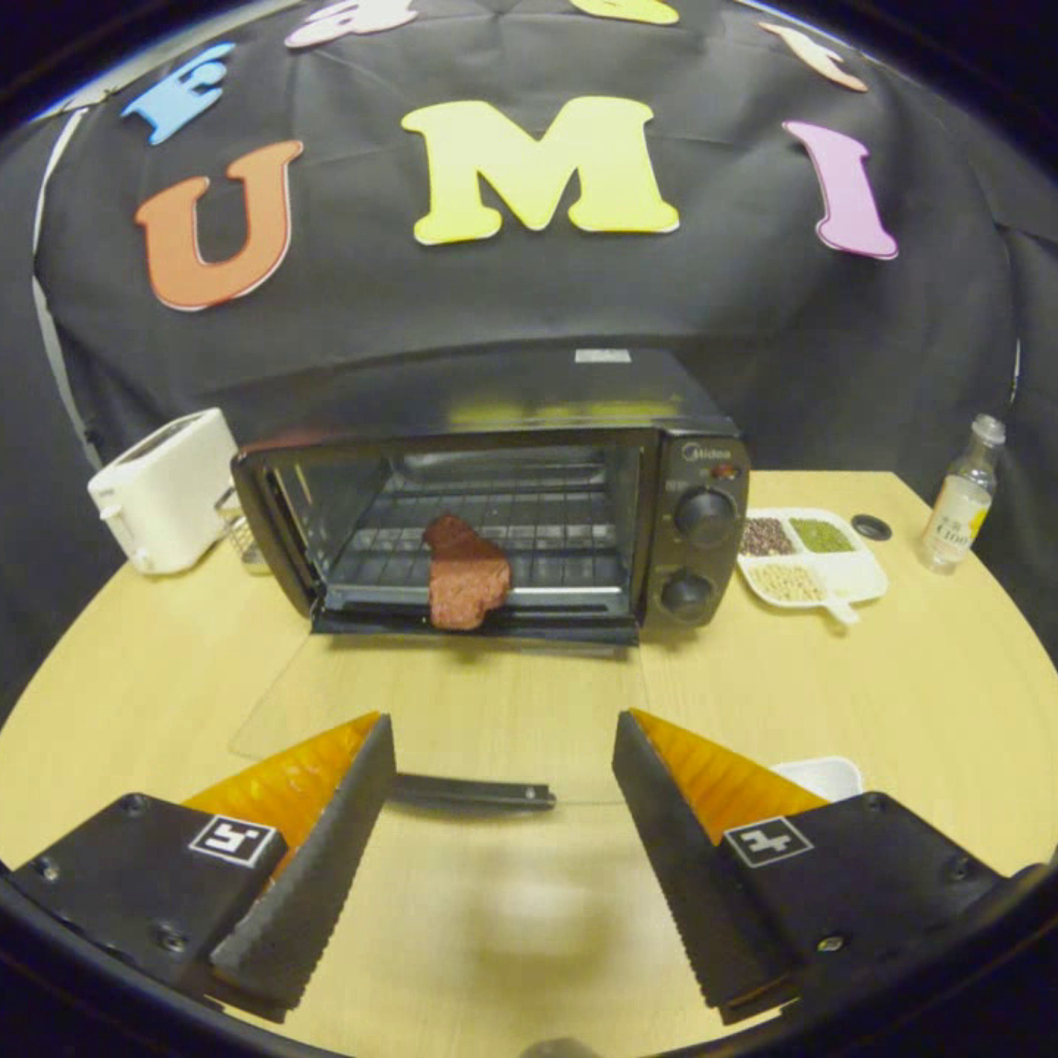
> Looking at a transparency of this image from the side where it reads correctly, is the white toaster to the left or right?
left
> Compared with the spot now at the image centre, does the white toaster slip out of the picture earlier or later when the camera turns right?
earlier
